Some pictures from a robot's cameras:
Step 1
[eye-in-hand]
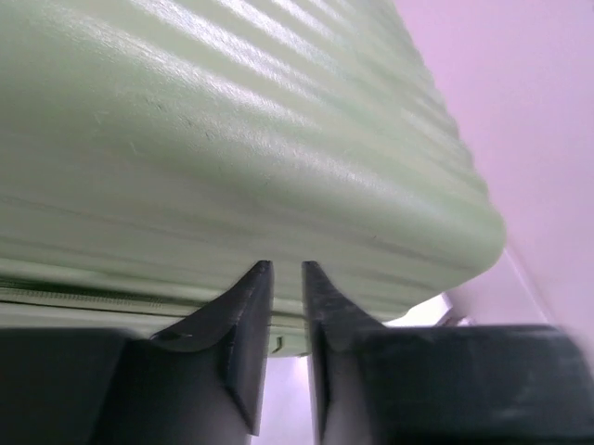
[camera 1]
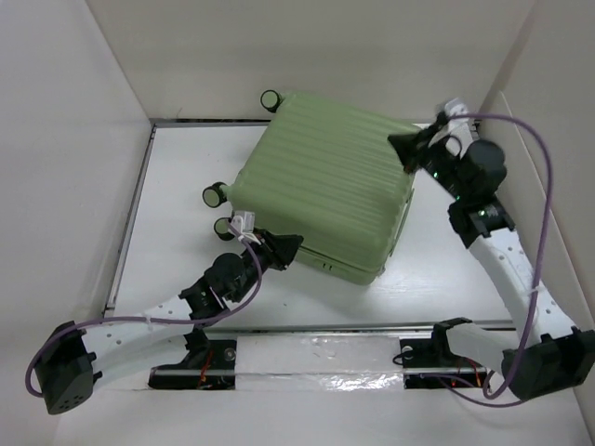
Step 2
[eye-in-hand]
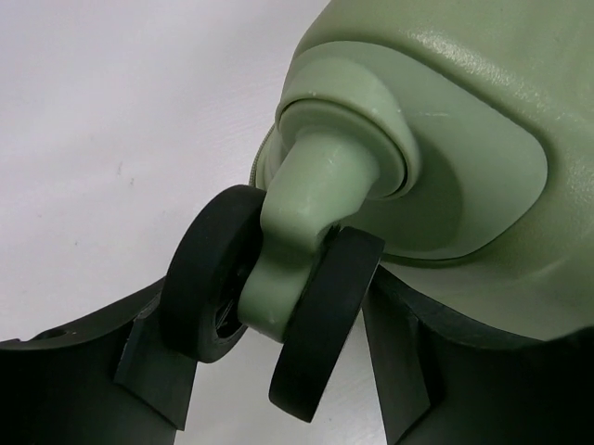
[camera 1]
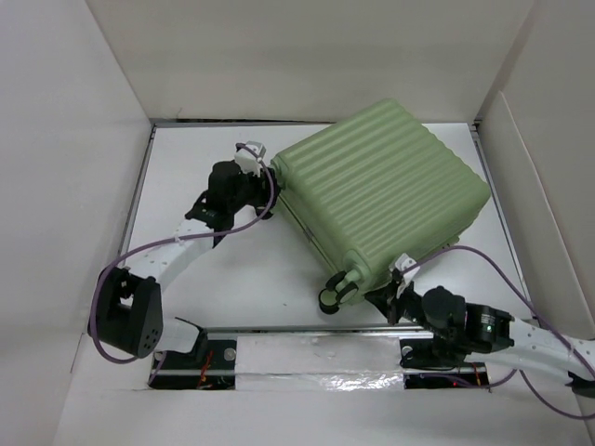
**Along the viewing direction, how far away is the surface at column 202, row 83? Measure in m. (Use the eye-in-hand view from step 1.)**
About 0.116 metres.

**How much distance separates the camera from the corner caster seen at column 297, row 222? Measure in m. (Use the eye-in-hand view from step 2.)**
About 0.096 metres.

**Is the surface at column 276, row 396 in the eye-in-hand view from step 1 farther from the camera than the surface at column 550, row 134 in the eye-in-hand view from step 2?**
Yes.

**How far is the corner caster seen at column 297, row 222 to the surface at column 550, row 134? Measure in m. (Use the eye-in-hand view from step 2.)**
About 0.081 metres.

